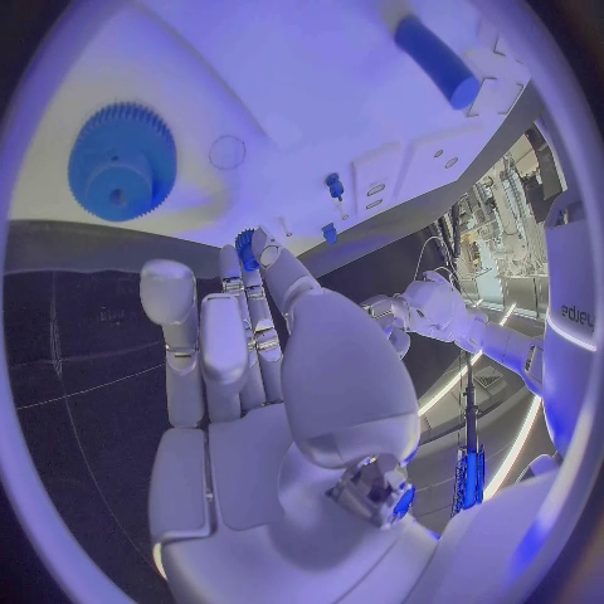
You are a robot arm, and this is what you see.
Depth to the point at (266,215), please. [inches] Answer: 6.7 inches.
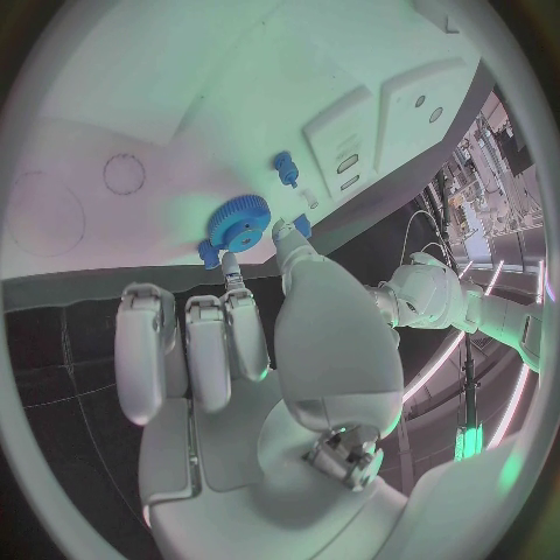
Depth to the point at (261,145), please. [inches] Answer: 3.4 inches.
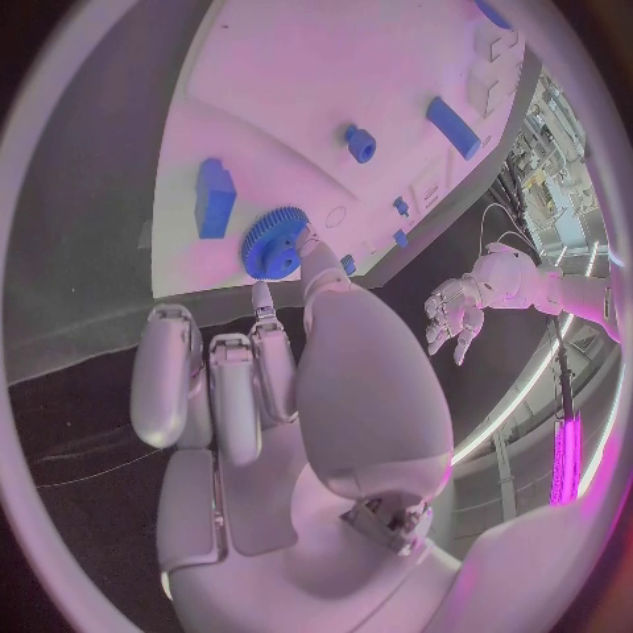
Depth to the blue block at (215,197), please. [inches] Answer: 2.3 inches.
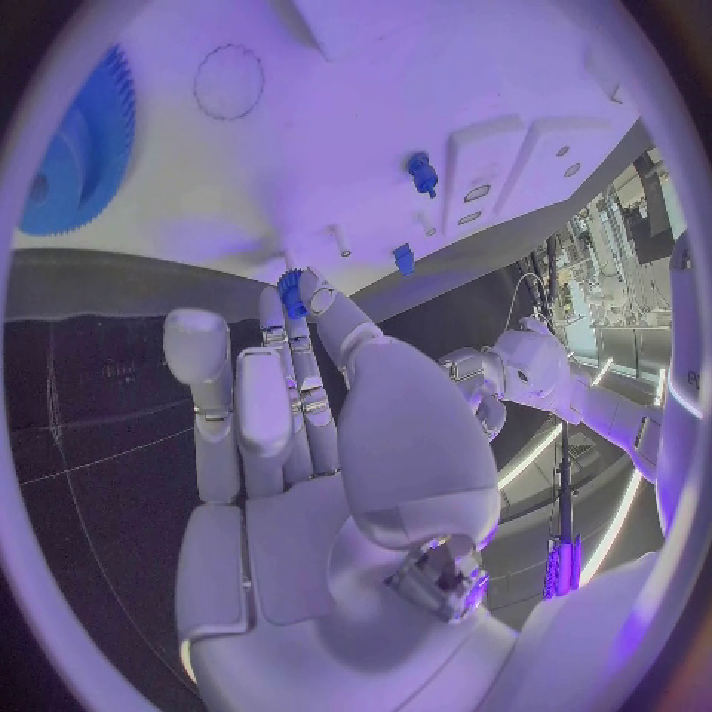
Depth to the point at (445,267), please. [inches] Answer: 13.1 inches.
